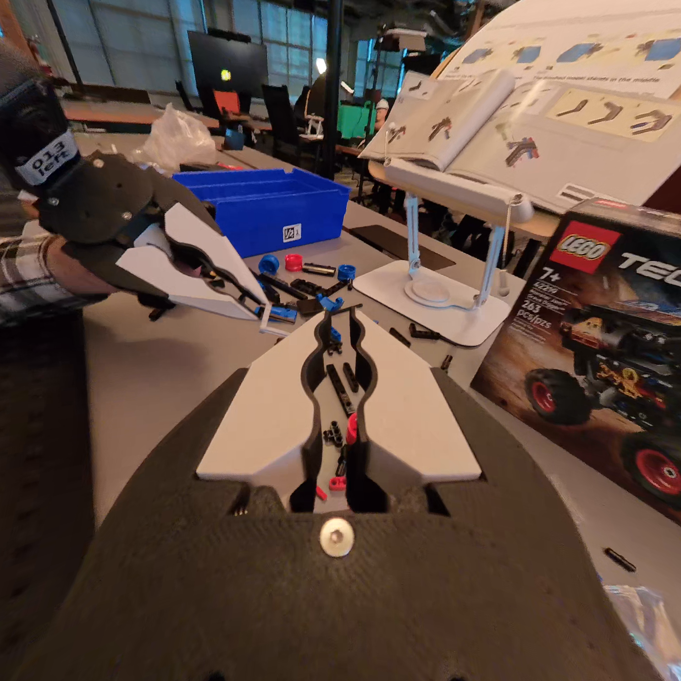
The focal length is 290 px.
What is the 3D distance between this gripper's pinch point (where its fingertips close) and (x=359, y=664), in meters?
0.129

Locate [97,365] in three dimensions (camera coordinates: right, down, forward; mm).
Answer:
(-256, 27, 301)

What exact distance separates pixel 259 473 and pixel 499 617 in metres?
0.048

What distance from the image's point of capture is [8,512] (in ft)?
0.585

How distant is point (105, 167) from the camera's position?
0.203m

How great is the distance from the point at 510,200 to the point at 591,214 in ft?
0.332

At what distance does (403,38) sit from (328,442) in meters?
2.580

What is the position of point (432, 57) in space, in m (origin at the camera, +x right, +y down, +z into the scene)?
(0.508, -1.554, 1.572)

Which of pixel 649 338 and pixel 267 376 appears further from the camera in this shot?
pixel 649 338

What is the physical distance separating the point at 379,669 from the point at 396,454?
0.035 meters

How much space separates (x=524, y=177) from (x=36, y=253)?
466 mm

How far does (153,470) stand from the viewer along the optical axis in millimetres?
63

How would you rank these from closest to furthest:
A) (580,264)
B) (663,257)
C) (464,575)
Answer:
1. (464,575)
2. (663,257)
3. (580,264)

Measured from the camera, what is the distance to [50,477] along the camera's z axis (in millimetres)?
196

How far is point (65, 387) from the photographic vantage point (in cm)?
25.5

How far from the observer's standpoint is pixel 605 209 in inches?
8.17

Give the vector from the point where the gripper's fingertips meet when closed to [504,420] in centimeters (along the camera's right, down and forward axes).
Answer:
(16.7, 9.6, 14.0)

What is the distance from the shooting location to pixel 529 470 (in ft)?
0.212

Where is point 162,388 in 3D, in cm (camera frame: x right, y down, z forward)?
(-17.8, 4.8, 28.6)

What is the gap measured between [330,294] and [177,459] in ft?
1.300

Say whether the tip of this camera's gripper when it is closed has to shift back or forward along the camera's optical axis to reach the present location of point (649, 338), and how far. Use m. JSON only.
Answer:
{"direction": "forward", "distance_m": 0.043}

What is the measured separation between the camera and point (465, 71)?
392 millimetres

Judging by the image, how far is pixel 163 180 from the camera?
0.216m

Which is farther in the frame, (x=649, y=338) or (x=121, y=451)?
(x=121, y=451)

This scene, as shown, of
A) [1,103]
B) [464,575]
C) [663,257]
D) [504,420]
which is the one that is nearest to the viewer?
[464,575]

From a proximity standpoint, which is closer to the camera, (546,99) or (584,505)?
(584,505)

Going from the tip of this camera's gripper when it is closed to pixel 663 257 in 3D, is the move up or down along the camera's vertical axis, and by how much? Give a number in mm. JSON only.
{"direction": "up", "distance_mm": 37}
